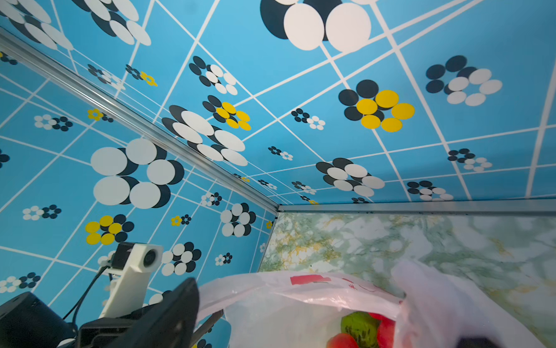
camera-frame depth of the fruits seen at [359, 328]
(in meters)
0.382 m
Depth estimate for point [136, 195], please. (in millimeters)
689 mm
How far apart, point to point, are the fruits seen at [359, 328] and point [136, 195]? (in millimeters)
684 mm
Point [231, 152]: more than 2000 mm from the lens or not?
No
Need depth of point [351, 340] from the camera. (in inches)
14.3 in
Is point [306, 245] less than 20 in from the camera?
No
